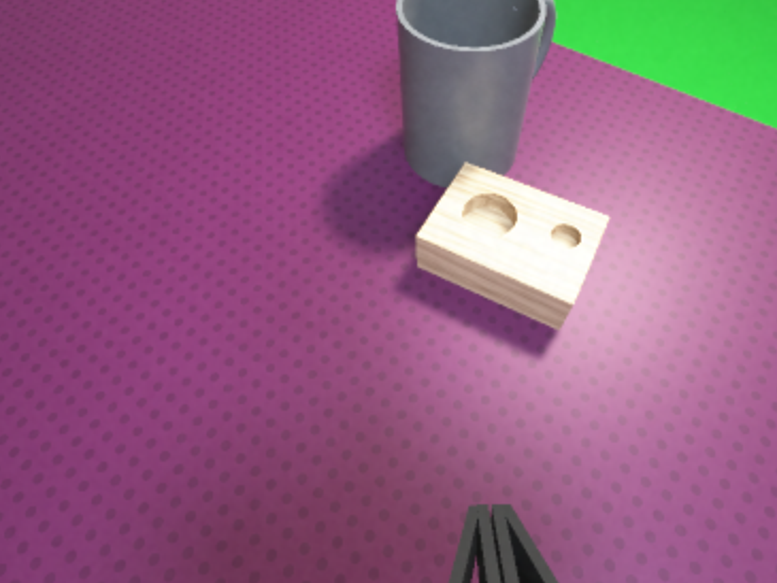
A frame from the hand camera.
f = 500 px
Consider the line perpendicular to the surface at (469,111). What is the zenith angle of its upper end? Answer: 90 deg
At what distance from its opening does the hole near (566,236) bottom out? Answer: 0.8 cm
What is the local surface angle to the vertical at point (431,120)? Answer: 0 deg
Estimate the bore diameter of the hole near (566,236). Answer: 1.6 cm
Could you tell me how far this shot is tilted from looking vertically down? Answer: 29 deg
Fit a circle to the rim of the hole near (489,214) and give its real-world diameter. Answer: 3.0 cm
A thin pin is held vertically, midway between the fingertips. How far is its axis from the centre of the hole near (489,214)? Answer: 15.7 cm
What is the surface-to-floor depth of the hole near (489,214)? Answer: 1.2 cm
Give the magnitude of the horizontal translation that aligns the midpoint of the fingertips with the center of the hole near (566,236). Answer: 15.4 cm
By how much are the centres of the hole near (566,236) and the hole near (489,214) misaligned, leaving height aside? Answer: 4.1 cm
